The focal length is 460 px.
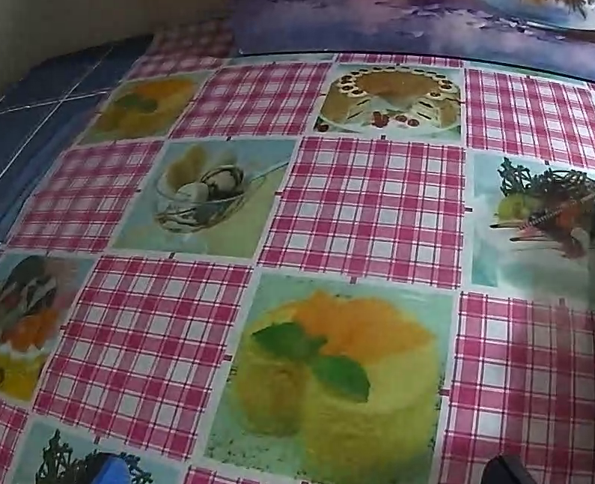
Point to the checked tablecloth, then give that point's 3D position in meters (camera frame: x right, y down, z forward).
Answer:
(350, 207), at (0.035, -0.023, 0.302)

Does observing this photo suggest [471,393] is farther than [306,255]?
No

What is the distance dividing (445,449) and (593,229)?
0.180 m

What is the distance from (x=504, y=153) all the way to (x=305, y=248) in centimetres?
16.6

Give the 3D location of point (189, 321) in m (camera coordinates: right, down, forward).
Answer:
(-0.065, 0.047, 0.268)

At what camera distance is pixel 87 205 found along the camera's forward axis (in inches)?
14.26

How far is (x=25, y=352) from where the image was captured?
279mm

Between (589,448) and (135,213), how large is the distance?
1.111 feet

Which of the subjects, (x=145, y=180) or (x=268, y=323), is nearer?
(x=268, y=323)

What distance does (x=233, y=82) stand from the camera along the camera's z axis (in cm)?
43.9

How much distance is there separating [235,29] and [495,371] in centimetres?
41.8

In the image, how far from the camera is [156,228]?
32.5 cm

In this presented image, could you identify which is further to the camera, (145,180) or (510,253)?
(145,180)

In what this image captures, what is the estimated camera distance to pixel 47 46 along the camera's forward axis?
63.9 cm

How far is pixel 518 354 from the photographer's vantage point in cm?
21.7

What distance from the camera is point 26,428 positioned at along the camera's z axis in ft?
0.786

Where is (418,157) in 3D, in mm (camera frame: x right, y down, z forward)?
(87, -63, 323)

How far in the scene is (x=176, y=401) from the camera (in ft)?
0.774
